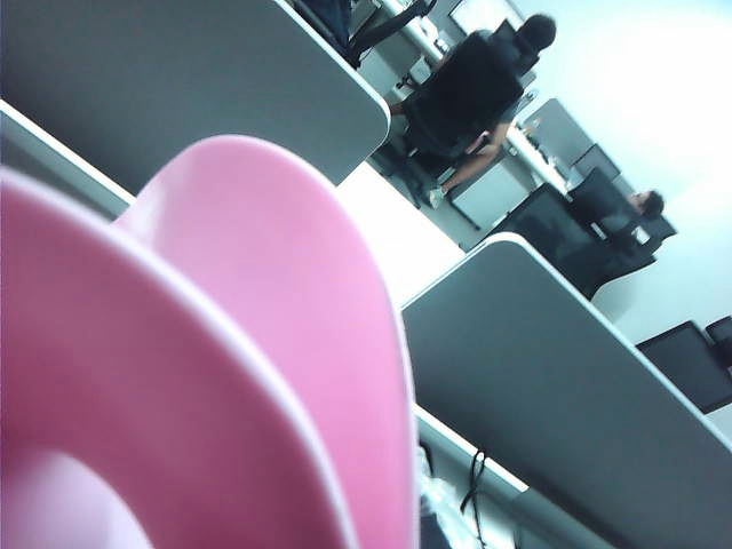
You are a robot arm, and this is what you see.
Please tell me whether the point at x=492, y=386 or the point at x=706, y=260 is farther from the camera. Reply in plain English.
Of the two, the point at x=492, y=386 and the point at x=706, y=260, the farther is the point at x=706, y=260.
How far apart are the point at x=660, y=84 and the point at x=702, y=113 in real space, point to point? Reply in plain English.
The actual distance between the point at x=660, y=84 and the point at x=702, y=113 is close to 0.36 m.
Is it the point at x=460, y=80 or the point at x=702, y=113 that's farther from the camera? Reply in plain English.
Between the point at x=702, y=113 and the point at x=460, y=80, the one that lies farther from the camera is the point at x=702, y=113.
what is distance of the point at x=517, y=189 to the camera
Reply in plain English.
The point at x=517, y=189 appears at a camera distance of 4.13 m.
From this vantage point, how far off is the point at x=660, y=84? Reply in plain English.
The camera's distance to the point at x=660, y=84 comes out to 3.67 m.
